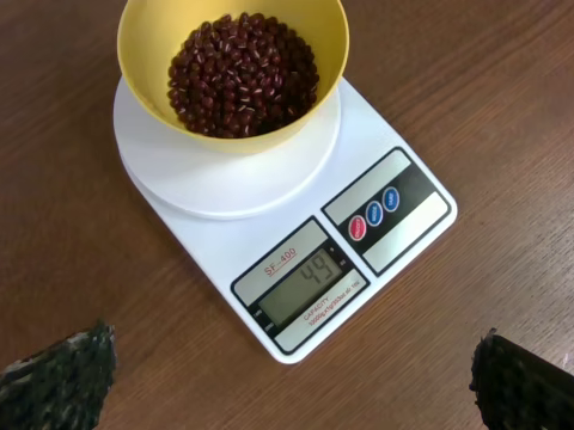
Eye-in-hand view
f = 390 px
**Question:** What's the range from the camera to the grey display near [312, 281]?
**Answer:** The grey display near [312, 281] sits about 23.8cm away.

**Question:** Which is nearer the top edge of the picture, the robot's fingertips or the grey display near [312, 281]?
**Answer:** The grey display near [312, 281] is closer to the top edge than the robot's fingertips.

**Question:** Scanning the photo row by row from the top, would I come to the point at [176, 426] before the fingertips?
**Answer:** No.

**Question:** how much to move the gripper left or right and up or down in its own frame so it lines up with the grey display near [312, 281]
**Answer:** You'd move 0.8cm right and 6.9cm down.

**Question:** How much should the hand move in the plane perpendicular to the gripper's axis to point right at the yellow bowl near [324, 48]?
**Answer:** Jog 1.4cm right and 6.1cm up.

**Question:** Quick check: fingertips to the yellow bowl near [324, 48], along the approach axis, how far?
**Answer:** It's 17.6cm.

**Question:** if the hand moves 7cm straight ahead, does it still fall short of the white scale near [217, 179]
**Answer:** Yes.

